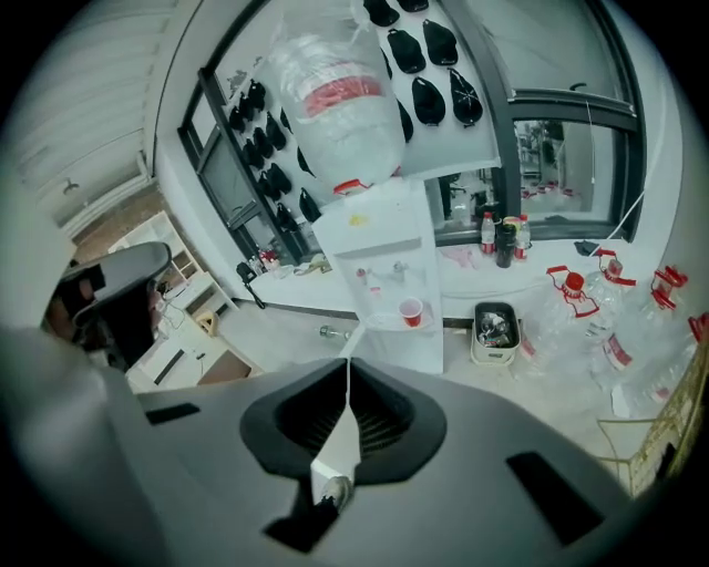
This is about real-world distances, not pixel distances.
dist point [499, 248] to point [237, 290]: 2.901 meters
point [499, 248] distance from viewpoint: 0.603 meters
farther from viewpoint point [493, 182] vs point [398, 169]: point [493, 182]
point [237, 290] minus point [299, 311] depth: 0.567 meters
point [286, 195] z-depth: 1.223 meters
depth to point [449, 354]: 0.785 meters
